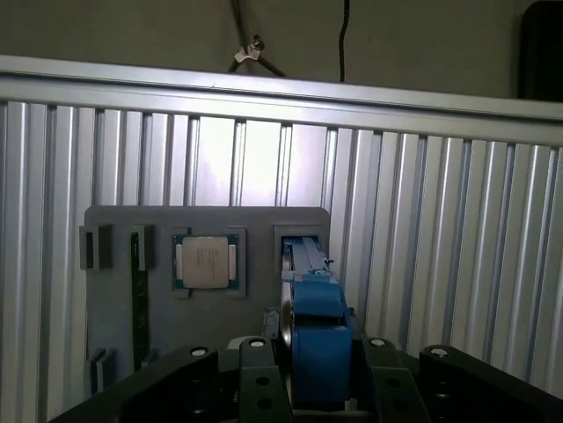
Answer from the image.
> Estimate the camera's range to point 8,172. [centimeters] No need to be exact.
That's 29 cm.
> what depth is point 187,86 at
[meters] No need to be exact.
0.29 m from the camera.
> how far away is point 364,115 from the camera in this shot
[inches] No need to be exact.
12 in or so.
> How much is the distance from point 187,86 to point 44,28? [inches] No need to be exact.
Approximately 43 in.
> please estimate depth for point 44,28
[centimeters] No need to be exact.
It's 104 cm away.
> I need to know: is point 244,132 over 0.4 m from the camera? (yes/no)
No.
